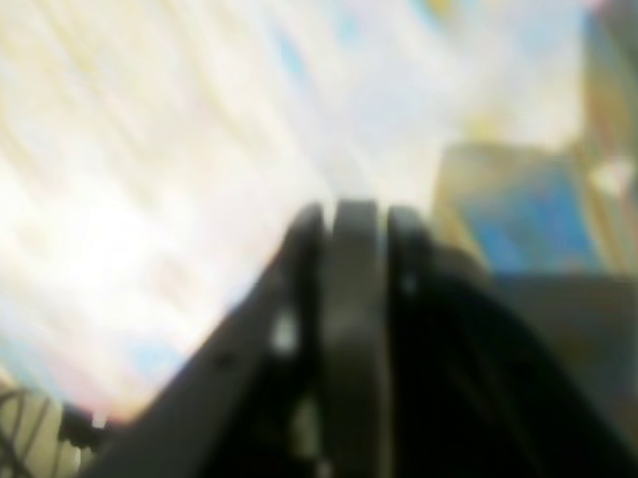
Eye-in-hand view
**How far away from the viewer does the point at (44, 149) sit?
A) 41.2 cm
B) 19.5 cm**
B

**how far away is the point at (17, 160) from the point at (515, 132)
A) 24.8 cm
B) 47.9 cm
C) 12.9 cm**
C

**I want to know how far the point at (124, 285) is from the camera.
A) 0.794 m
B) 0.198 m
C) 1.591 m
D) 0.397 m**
B

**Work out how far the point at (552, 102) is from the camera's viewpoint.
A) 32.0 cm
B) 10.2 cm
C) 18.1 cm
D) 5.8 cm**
C

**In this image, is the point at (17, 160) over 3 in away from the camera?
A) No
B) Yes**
B

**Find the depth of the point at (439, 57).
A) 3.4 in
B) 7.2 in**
B

